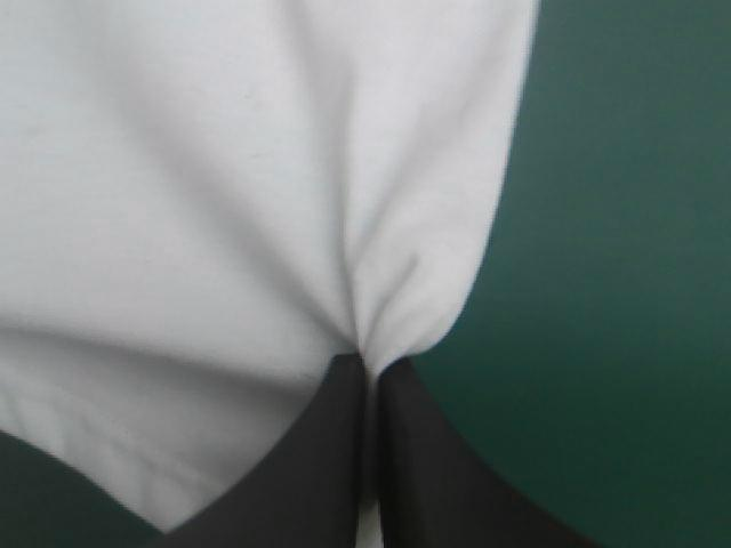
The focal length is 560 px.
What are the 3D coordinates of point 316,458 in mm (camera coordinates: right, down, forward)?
(-7, 30, 80)

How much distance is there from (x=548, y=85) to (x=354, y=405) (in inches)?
5.90

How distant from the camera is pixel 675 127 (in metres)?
0.205

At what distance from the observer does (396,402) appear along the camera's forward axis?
9.7cm

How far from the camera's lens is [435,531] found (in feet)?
0.204

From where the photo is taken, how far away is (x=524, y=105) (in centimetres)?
20.2

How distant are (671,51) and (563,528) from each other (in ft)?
0.622

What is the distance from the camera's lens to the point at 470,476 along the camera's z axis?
0.076 metres

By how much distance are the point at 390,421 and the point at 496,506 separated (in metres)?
0.029

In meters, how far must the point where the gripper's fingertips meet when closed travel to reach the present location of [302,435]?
0.037

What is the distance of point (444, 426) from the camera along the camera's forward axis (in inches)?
3.50

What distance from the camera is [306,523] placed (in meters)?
0.064

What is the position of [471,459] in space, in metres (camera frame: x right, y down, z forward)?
(0.015, 0.030, 0.079)

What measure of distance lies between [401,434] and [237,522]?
3.1cm

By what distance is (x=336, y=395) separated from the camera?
9.9cm

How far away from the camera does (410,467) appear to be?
79 millimetres

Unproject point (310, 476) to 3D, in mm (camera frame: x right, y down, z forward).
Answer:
(-7, 30, 75)

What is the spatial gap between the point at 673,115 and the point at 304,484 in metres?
0.194
